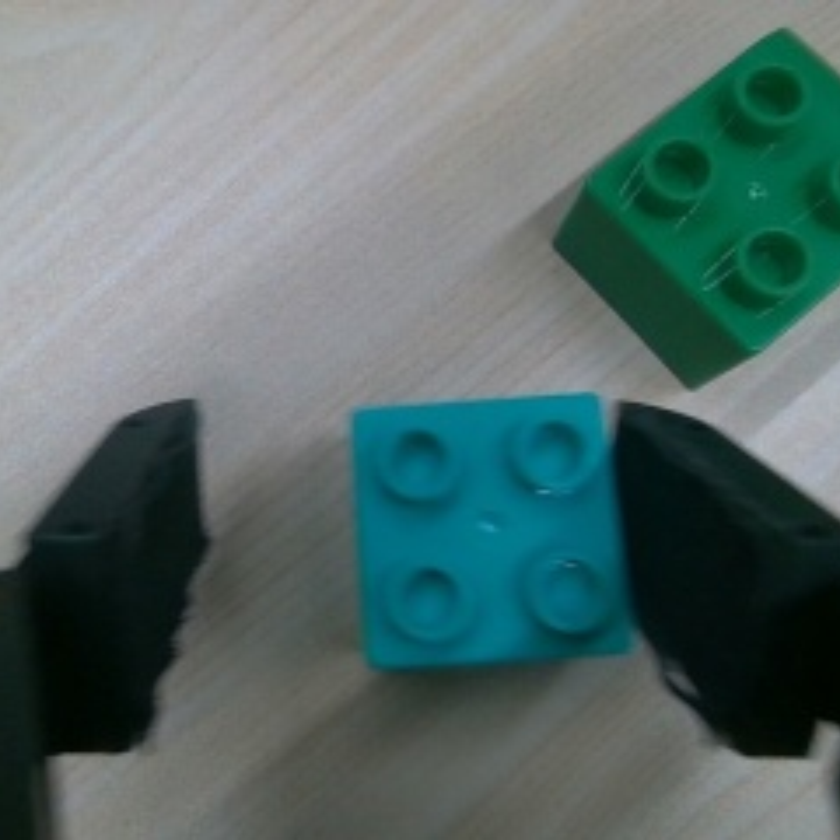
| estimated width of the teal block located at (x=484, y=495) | 1.2in |
